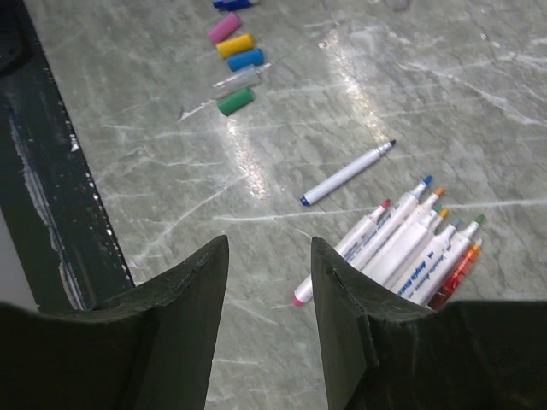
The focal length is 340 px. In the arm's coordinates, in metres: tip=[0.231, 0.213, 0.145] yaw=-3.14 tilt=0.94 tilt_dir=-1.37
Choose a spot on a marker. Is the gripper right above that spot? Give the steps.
Marker: at (374, 154)
Where the gripper would land: (317, 231)
Gap right in the image ≈ 0.046 m
Gap up in the image ≈ 0.061 m
Image right, in the arm's axes = (cos(yaw), sin(yaw)) = (cos(-3.14), sin(-3.14)) = (-1.000, -0.002)
Image up, in the arm's axes = (-sin(yaw), cos(yaw)) = (0.002, -1.000)
Move = gap right · image right + gap up · image up = 0.046 · (-1.000, -0.002) + 0.061 · (0.002, -1.000) = (-0.046, -0.061) m
Target = tip + move = (0.231, 0.213) + (-0.046, -0.061) = (0.185, 0.152) m
Length of the move = √((-0.046)² + (-0.061)²) = 0.076 m
Lined up (within 0.02 m)? 0.076 ≥ 0.02, so no
